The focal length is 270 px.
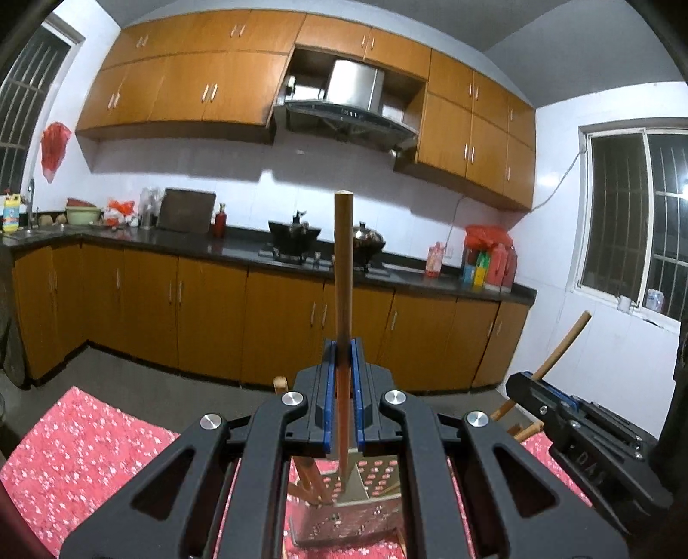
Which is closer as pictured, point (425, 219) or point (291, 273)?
point (291, 273)

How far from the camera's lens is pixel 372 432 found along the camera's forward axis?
0.06m

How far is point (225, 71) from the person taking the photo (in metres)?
1.12

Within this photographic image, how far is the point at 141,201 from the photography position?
1419mm

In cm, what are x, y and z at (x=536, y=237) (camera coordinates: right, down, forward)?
(151.4, -32.9, 165.5)

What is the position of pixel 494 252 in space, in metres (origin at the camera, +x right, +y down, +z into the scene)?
(1.124, -0.198, 1.742)

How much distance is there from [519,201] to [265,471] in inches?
87.92

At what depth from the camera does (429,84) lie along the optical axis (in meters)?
1.37

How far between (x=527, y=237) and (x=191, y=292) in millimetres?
2362

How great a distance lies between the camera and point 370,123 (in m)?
1.32

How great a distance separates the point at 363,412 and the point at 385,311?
4.467 ft

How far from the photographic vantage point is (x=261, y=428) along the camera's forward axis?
0.06 m

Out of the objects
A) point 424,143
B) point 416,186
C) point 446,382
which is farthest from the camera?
point 416,186

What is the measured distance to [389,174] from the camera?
1.83m

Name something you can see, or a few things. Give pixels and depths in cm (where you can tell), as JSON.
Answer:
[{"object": "red flowered cloth", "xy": [86, 456]}, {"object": "perforated utensil holder", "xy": [353, 511]}, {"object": "wooden chopstick", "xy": [342, 275], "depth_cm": 9.9}, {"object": "kitchen counter", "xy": [241, 252], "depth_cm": 132.9}]

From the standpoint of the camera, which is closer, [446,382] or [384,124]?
[384,124]

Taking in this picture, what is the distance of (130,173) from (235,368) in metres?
1.69

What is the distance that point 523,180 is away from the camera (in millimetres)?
1642
